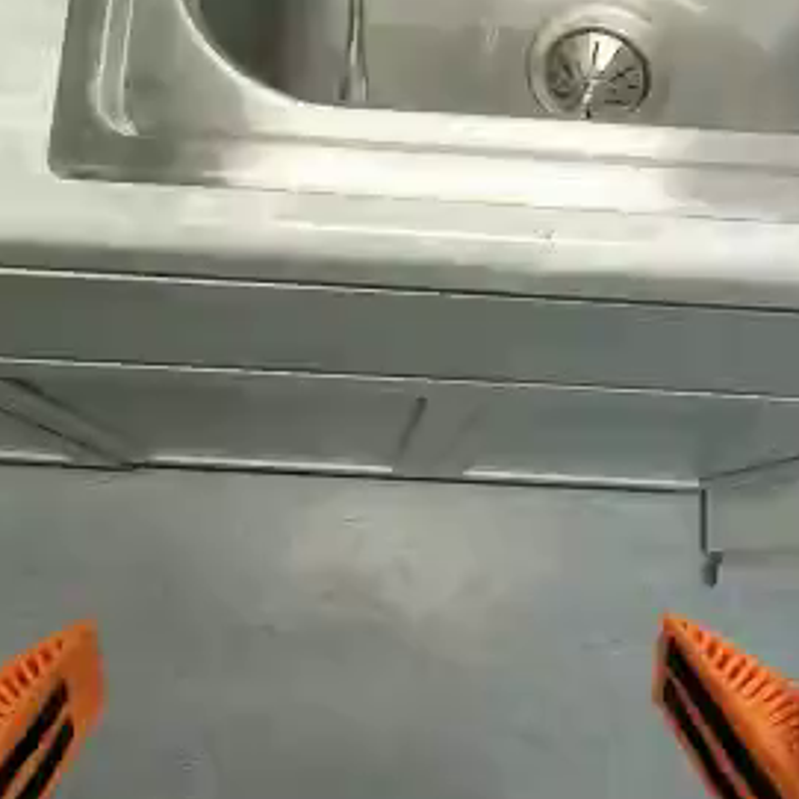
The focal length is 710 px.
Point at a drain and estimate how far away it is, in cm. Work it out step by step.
Position in the image: (591, 72)
Edge pixels: (529, 63), (650, 63)
Apparent size = 650 - 529 = 121 px
True size ≈ 9.8 cm
Distance from the camera = focal length * true size / apparent size = 710 * 9.8 / 121 = 57.5 cm
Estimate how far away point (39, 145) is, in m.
0.314
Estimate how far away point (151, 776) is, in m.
1.087
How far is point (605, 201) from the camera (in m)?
0.314
